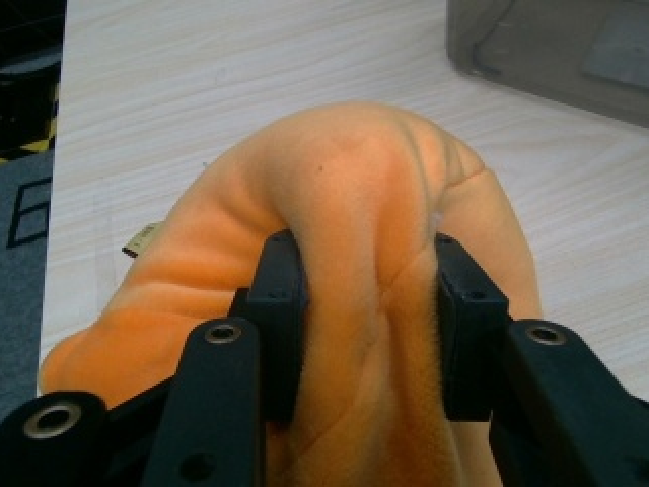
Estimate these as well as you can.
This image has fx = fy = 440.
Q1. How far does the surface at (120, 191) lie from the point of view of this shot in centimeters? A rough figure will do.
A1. 24 centimeters from the camera.

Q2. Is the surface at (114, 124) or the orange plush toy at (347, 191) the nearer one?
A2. The closer one is the orange plush toy at (347, 191).

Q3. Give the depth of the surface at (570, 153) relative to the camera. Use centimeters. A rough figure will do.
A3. Close to 23 centimeters.

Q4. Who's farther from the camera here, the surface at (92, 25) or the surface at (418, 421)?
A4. The more distant is the surface at (92, 25).

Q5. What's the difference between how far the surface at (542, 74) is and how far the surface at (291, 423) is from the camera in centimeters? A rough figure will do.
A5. 18 centimeters behind.

